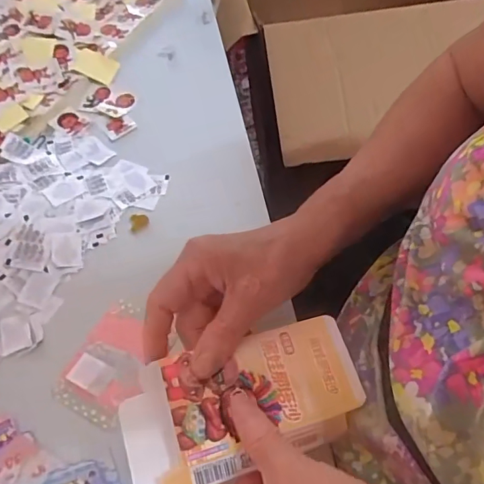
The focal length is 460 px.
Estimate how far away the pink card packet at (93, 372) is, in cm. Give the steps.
Edges: (139, 306), (70, 409)
Real span ≈ 9.3 cm
Span in the image = √((139 - 70)² + (409 - 306)²) = 124 px
Distance = focal length · real span / span in the image = 460 · 9.3 / 124 = 34.5 cm
